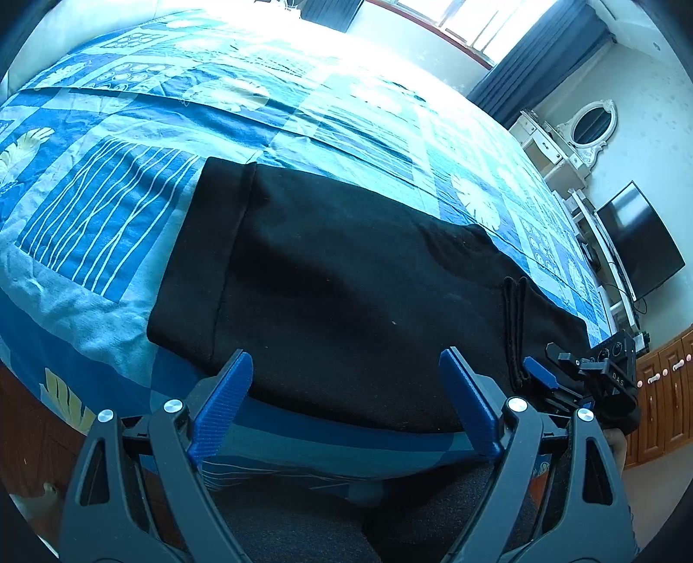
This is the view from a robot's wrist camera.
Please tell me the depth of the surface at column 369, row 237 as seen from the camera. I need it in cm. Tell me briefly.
19.9 cm.

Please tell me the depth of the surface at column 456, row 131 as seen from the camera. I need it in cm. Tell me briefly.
60.4 cm.

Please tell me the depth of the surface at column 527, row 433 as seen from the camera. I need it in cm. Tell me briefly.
5.2 cm.

